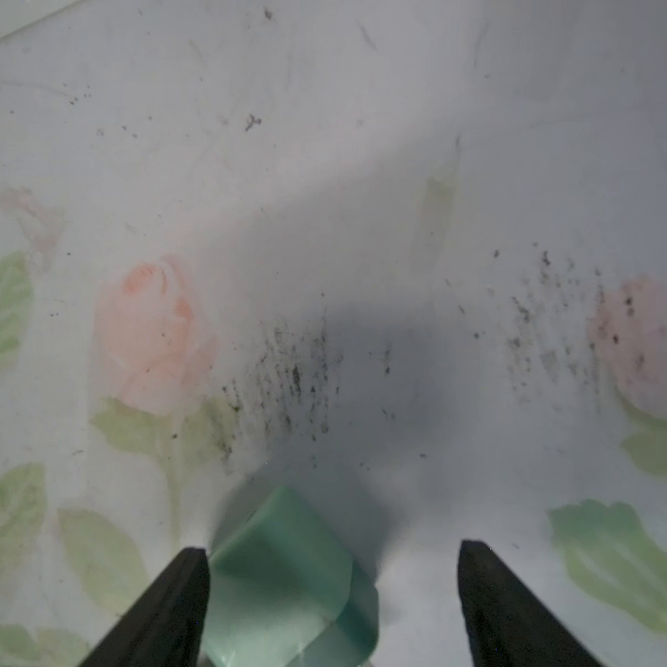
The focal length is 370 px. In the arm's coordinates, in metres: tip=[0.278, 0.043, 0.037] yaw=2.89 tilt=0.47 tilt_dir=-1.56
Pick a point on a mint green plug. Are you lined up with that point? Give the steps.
Mint green plug: at (293, 596)
Going straight down, the gripper lands at: (334, 506)
Error right in the picture ≈ -0.007 m
Error up in the picture ≈ -0.011 m
Picture right, in the arm's axes = (cos(yaw), sin(yaw)) = (cos(2.89), sin(2.89)) = (-0.969, 0.249)
Picture up, in the arm's axes = (-sin(yaw), cos(yaw)) = (-0.249, -0.969)
Move = error right × picture right + error up × picture up = -0.007 × (-0.969, 0.249) + (-0.011) × (-0.249, -0.969) = (0.010, 0.009) m
Goal = tip + move = (0.278, 0.043) + (0.010, 0.009) = (0.288, 0.052) m
Distance to move = √(0.010² + 0.009²) = 0.013 m
Lined up (within 0.02 m)? 0.013 < 0.02, so yes
